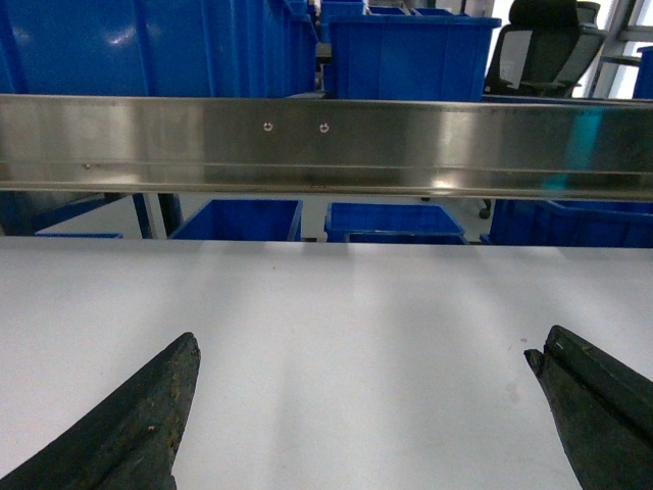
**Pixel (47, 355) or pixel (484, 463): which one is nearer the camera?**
Pixel (484, 463)

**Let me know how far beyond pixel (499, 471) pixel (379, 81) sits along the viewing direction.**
61.1 cm

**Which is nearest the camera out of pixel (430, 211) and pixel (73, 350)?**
Pixel (73, 350)

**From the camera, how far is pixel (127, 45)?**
39.9 cm

